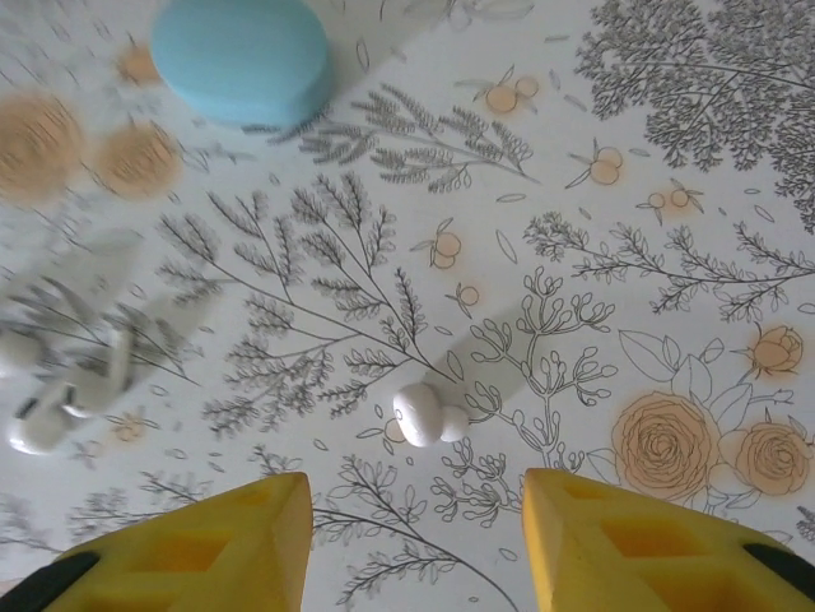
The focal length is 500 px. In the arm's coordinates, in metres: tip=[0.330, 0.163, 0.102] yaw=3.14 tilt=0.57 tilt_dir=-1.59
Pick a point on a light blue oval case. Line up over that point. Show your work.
Light blue oval case: pixel (242, 58)
Where the gripper would land: (413, 441)
Gap right in the picture ≈ -0.054 m
Gap up in the picture ≈ 0.126 m
Picture right, in the arm's axes = (cos(yaw), sin(yaw)) = (cos(3.14), sin(3.14)) = (-1.000, 0.002)
Picture up, in the arm's axes = (-sin(yaw), cos(yaw)) = (-0.002, -1.000)
Move = gap right × picture right + gap up × picture up = -0.054 × (-1.000, 0.002) + 0.126 × (-0.002, -1.000) = (0.054, -0.126) m
Goal = tip + move = (0.330, 0.163) + (0.054, -0.126) = (0.384, 0.037) m
Length of the move = √(0.054² + (-0.126)²) = 0.137 m
Lined up before moving (within 0.02 m)? 0.137 ≥ 0.02, so no
